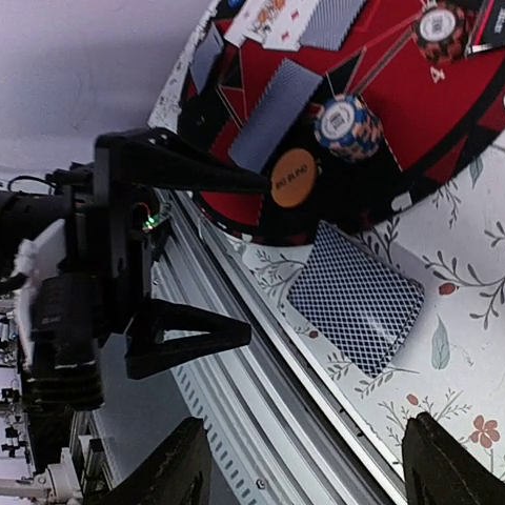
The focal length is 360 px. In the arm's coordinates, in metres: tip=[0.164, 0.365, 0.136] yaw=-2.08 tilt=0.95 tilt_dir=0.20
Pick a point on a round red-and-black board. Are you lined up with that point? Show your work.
Round red-and-black board: at (441, 113)
Where the gripper would land if it went straight down: (454, 376)
Error right in the picture ~ 0.013 m, ignoring height (the point only appears left of the landing spot because of the viewpoint)
Error up in the picture ~ 0.160 m
Picture right, in the arm's axes = (cos(yaw), sin(yaw)) = (cos(-2.08), sin(-2.08)) = (-0.487, -0.873)
Picture up, in the arm's axes = (-sin(yaw), cos(yaw)) = (0.873, -0.487)
Move = error right * picture right + error up * picture up = 0.013 * (-0.487, -0.873) + 0.160 * (0.873, -0.487) = (0.133, -0.089) m
Target = tip + move = (0.164, 0.365) + (0.133, -0.089) = (0.297, 0.276) m
Length of the move = sqrt(0.133**2 + (-0.089)**2) = 0.160 m
Lined up (within 0.02 m)? 0.160 >= 0.02, so no
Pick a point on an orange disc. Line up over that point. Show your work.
Orange disc: at (296, 170)
Where the gripper would land if it went straight down: (454, 376)
Error right in the picture ~ -0.109 m
Error up in the picture ~ 0.154 m
Picture right, in the arm's axes = (cos(yaw), sin(yaw)) = (cos(-2.08), sin(-2.08)) = (-0.487, -0.873)
Picture up, in the arm's axes = (-sin(yaw), cos(yaw)) = (0.873, -0.487)
Move = error right * picture right + error up * picture up = -0.109 * (-0.487, -0.873) + 0.154 * (0.873, -0.487) = (0.188, 0.020) m
Target = tip + move = (0.164, 0.365) + (0.188, 0.020) = (0.352, 0.385) m
Length of the move = sqrt(0.188**2 + 0.020**2) = 0.189 m
Lined up before the move (within 0.02 m)? 0.189 >= 0.02, so no
